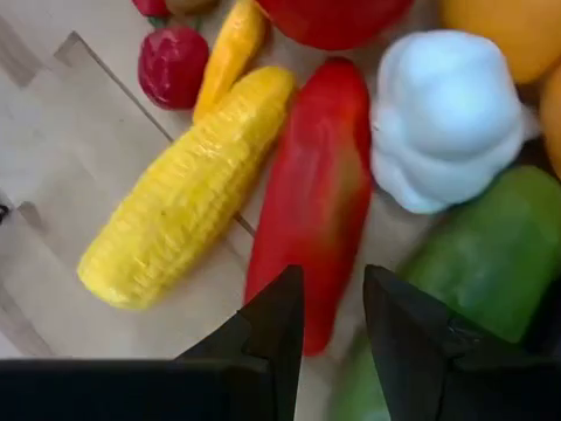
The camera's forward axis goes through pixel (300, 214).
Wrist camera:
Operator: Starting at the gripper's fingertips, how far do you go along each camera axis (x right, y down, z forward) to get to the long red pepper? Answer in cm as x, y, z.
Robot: (-0.5, -2.4, 2.9)
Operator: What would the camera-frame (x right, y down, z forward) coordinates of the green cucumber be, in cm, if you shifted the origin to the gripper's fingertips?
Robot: (5.1, -0.3, 1.5)
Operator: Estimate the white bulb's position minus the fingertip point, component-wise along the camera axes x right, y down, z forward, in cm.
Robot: (3.2, -4.7, 0.0)
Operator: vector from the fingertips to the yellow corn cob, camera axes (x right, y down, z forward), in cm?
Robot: (-5.4, -2.7, 3.7)
